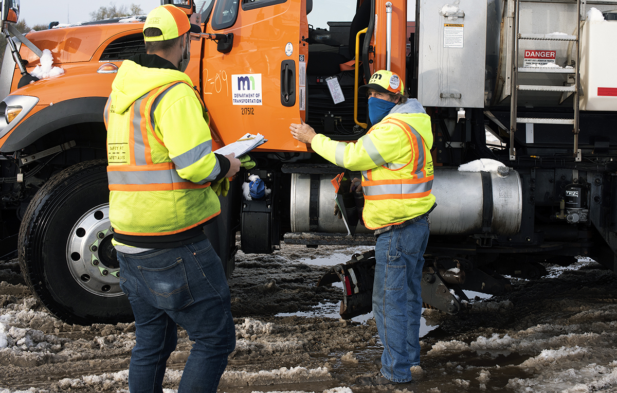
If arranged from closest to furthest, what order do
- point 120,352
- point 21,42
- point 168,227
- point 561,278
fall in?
1. point 168,227
2. point 120,352
3. point 21,42
4. point 561,278

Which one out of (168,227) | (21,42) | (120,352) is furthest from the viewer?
(21,42)

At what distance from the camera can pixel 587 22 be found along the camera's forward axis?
362 cm

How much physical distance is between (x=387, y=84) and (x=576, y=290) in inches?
124

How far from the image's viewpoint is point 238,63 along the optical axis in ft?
12.3

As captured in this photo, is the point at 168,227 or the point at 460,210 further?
the point at 460,210

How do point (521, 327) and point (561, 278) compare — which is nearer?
point (521, 327)

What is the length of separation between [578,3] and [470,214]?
5.59ft

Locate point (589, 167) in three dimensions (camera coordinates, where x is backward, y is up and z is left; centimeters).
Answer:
(-389, 23, -220)

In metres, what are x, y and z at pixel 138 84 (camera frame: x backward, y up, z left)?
(-2.03, 0.46, 0.70)

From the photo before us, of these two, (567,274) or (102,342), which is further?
(567,274)

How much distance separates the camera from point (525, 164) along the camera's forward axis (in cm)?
395

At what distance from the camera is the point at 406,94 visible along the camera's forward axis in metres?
3.70

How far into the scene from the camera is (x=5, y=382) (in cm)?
302

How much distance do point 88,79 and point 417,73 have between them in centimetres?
256

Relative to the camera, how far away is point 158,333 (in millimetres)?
2234

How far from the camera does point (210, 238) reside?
12.6ft

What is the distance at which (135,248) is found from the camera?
2.11 metres

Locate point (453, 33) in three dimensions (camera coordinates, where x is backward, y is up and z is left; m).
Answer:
(-3.73, 1.22, -1.09)

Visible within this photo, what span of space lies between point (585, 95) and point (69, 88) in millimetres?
3895

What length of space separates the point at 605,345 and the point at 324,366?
1955mm

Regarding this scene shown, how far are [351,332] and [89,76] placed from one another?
2.88 m

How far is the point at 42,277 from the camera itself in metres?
3.72
